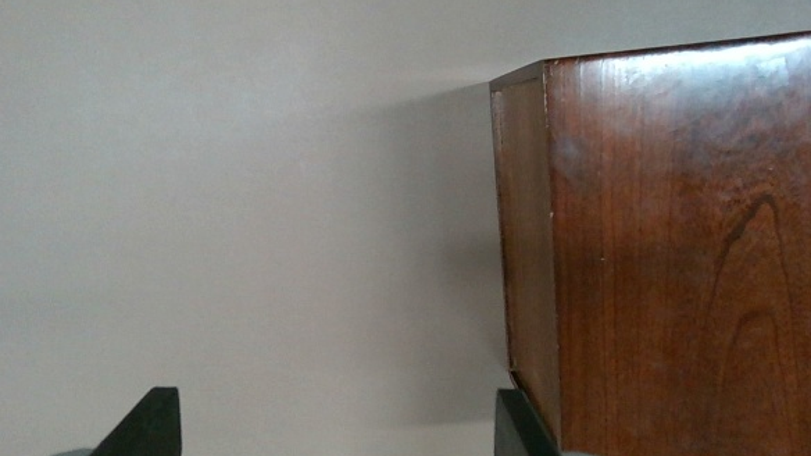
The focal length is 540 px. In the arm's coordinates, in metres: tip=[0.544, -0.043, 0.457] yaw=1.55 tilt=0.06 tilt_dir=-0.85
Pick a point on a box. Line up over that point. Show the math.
Box: at (672, 250)
Spot straight below the gripper: (379, 217)
Offset right in the picture ≈ 0.227 m
Offset up in the picture ≈ 0.000 m
Picture right, in the arm's axes = (cos(yaw), sin(yaw)) = (cos(1.55), sin(1.55)) = (0.021, 1.000)
Picture up, in the arm's axes = (-sin(yaw), cos(yaw)) = (-1.000, 0.021)
Move = offset right · picture right + offset up · picture up = 0.227 · (0.021, 1.000) + 0.000 · (-1.000, 0.021) = (0.005, 0.227) m
Target = tip + move = (0.544, -0.043) + (0.005, 0.227) = (0.549, 0.184) m
Length of the move = √(0.005² + 0.227²) = 0.227 m
Lined up to begin with (within 0.02 m)? 0.227 ≥ 0.02, so no
